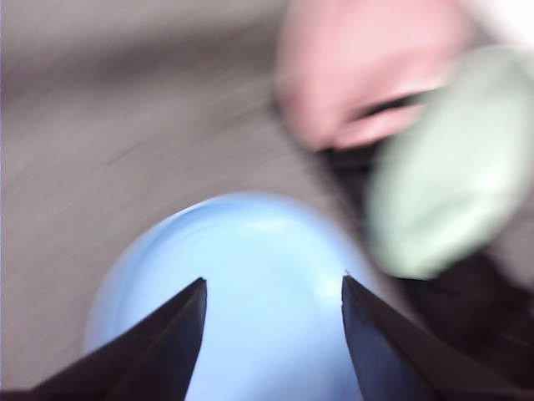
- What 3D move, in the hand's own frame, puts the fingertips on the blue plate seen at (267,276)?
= Left: 0.2 inches, then down: 3.7 inches, then forward: 6.1 inches.
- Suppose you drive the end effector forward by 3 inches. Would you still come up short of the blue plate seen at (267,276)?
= Yes.
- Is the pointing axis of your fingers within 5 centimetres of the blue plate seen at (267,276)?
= No.
